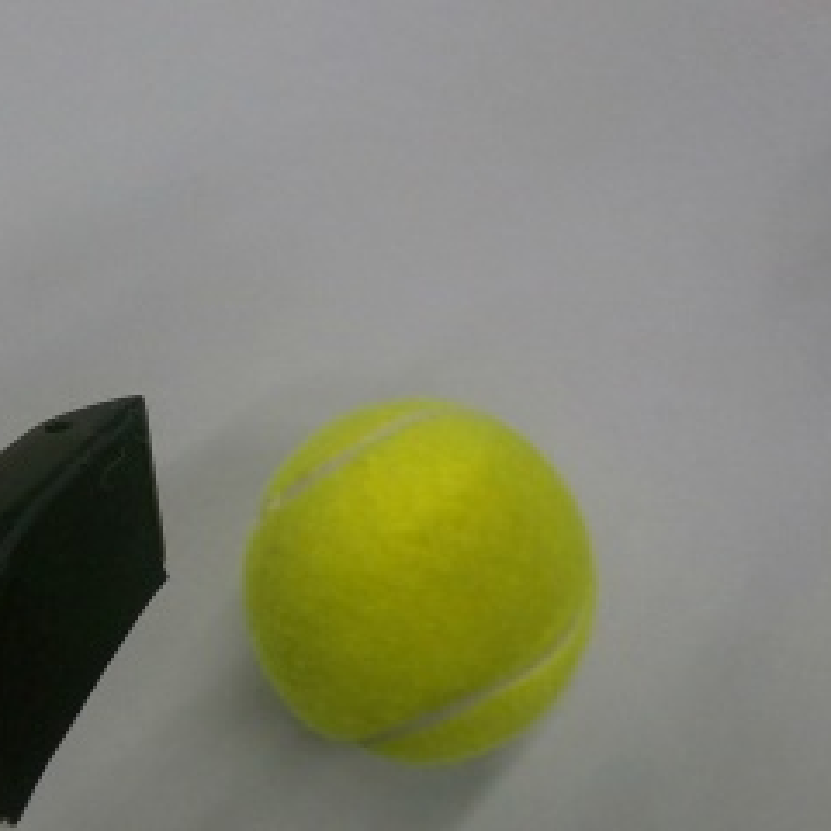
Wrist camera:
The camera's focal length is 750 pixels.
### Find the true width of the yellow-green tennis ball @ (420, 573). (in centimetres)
Just about 6.0 cm.

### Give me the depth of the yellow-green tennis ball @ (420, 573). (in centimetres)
It's roughly 11.5 cm from the lens.

